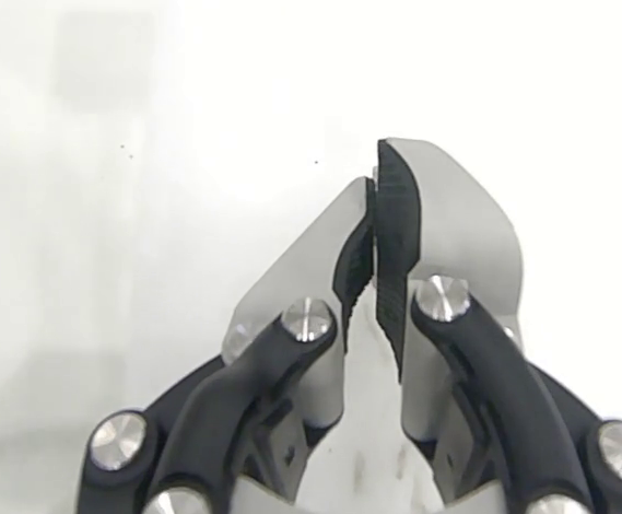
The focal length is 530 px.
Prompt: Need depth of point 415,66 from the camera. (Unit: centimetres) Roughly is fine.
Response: 20 centimetres

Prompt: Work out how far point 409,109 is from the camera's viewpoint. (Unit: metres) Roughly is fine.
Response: 0.19 metres

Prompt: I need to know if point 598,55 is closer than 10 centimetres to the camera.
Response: no

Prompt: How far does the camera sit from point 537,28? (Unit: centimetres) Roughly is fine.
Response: 21 centimetres

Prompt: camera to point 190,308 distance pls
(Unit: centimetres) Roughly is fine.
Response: 17 centimetres

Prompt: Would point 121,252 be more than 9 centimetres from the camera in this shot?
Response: yes

